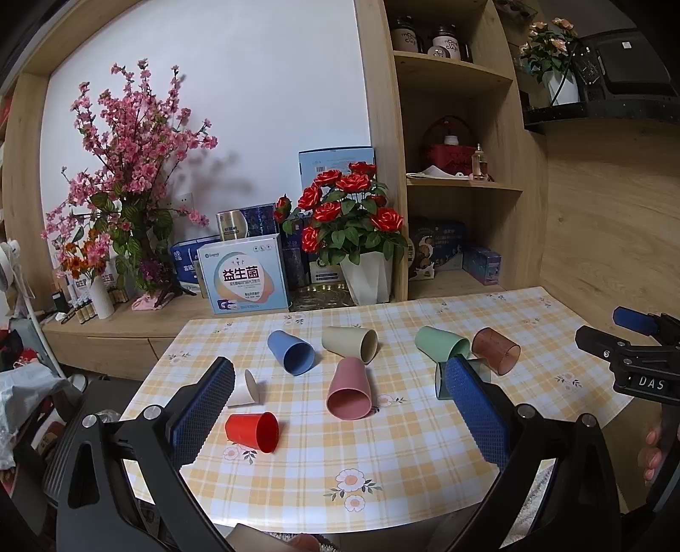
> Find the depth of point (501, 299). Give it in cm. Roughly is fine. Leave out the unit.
71
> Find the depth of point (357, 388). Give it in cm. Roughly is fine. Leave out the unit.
37
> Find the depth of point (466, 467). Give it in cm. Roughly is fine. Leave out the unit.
27
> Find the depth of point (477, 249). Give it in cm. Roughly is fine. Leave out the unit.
90
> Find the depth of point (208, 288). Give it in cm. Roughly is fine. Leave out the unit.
80
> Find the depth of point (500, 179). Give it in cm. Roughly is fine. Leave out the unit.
74
